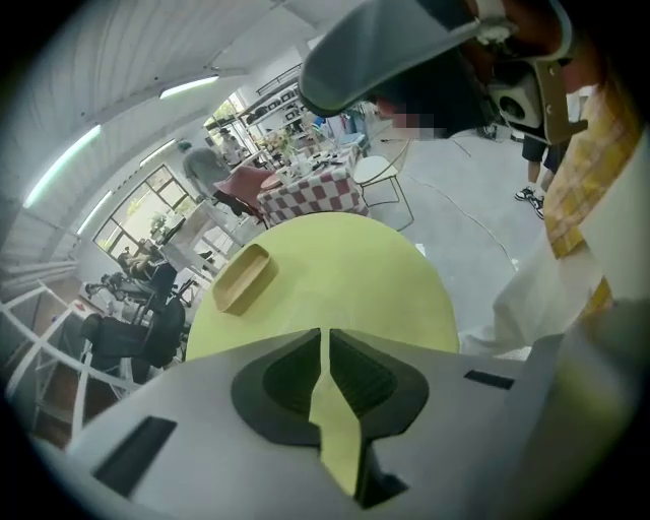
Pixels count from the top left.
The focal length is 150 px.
What's the as-the-crow-flies distance from the checkered table located at (310, 193) to the point at (200, 213) (centimeters)? Use a full sentence.
Answer: The checkered table located at (310, 193) and the point at (200, 213) sit about 147.8 cm from each other.
What's the distance to the point at (205, 270) from the camera position (centimeters)? Use a full sentence.
Answer: The point at (205, 270) lies at roughly 212.3 cm from the camera.
Does the point at (338, 192) or the point at (285, 272) sit farther from the camera? Use a full sentence.
Answer: Of the point at (338, 192) and the point at (285, 272), the more remote from the camera is the point at (338, 192).
Distance of the checkered table located at (310, 193) from camera < 100 cm? (Y/N)
Answer: Y
Does the point at (433, 297) lie beyond 9.5 cm of the camera? (Y/N)
Answer: Y
What depth would a depth sensor at the camera report for the point at (200, 213) (centimeters)? Use a full sentence.
Answer: From the viewpoint of this photo, the point at (200, 213) is 143.8 cm away.
Can you tell if the point at (431, 198) is closer to the camera than the point at (351, 305)? (Y/N)
Answer: N
